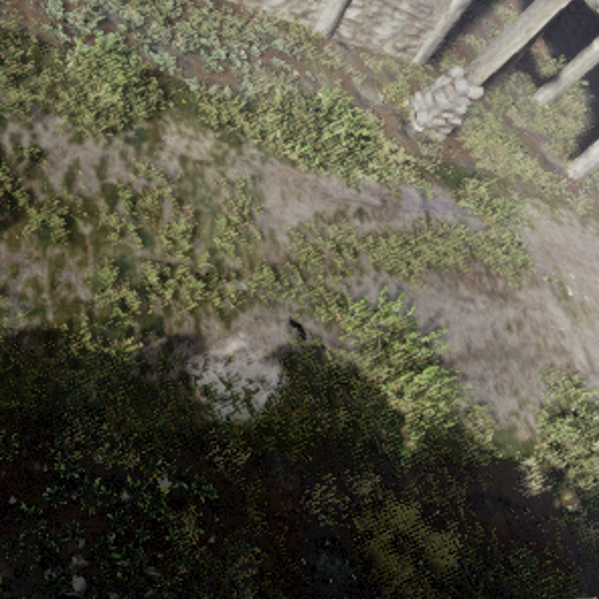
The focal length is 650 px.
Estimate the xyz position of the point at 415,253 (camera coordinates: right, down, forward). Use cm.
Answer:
(167, -74, 997)

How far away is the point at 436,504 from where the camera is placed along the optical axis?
326 inches

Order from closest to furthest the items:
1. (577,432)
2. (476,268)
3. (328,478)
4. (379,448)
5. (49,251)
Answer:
(49,251) → (328,478) → (379,448) → (577,432) → (476,268)

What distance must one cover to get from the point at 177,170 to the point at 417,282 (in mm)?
3839

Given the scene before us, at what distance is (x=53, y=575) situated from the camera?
5.58 meters

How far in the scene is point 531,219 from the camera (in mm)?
12370

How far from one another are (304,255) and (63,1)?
16.8ft

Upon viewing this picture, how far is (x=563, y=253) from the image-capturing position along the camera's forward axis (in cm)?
1231

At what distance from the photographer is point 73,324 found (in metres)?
6.40

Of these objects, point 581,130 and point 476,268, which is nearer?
point 476,268

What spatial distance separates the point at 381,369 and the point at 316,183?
283 cm

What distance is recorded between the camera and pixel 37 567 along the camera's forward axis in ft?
18.3

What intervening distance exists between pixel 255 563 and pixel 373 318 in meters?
3.06

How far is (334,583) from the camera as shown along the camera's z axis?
7098 mm

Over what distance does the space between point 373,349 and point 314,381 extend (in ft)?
3.49

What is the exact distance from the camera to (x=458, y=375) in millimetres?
9201

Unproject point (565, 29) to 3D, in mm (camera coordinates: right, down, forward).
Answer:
(7276, -7491, 17920)

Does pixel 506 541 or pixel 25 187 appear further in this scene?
pixel 506 541

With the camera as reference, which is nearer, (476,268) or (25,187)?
(25,187)

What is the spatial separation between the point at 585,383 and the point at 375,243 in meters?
3.71

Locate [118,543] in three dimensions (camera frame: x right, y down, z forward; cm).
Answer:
(-162, 208, 603)

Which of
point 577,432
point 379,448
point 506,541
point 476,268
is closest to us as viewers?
point 379,448

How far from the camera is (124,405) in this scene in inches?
254
